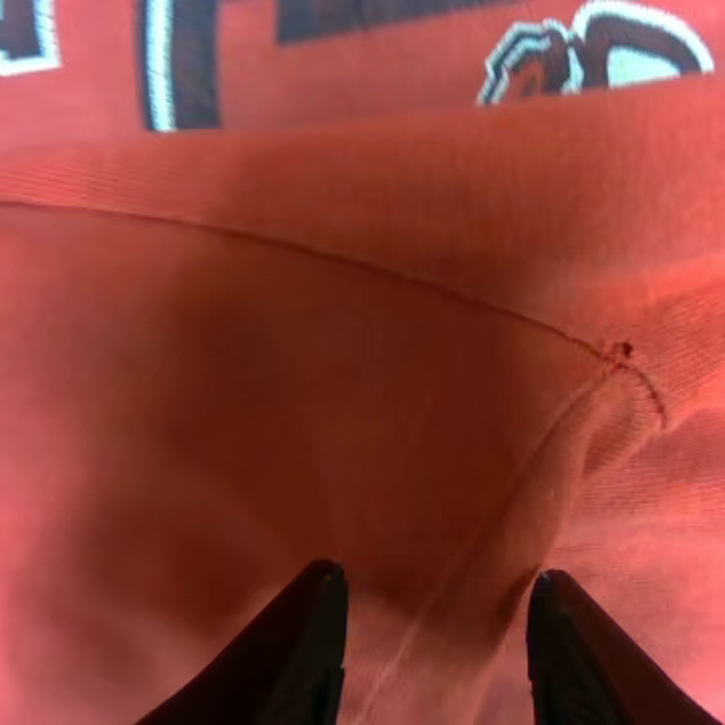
### Would the fabric seen at (639, 335) remain out ahead of the end effector after it moves 42 millimeters forward? (Y/N)
N

### If I want the fingers aimed exactly at the fabric seen at (639, 335), how do I shift them without going forward?
31 millimeters to the right, 31 millimeters up

